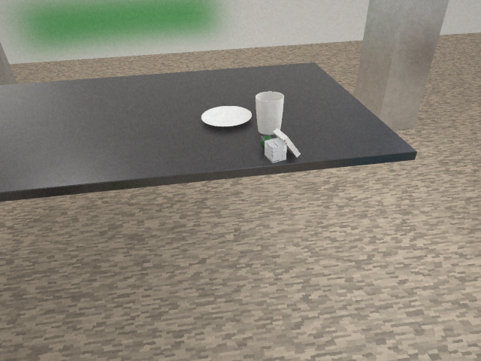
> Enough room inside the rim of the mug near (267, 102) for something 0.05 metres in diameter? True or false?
True.
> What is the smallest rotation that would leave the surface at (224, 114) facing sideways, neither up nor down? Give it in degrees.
88 degrees.
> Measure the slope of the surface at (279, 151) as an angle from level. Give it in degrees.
89 degrees.
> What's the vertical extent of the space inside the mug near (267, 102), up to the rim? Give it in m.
0.11 metres.
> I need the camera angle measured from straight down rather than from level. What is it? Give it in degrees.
56 degrees.
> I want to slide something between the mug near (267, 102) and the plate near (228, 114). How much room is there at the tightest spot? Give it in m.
0.04 metres.
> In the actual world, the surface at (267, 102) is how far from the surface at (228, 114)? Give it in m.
0.24 metres.
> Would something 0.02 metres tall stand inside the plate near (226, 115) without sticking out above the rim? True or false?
False.
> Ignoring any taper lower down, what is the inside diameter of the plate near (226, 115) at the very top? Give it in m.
0.17 metres.
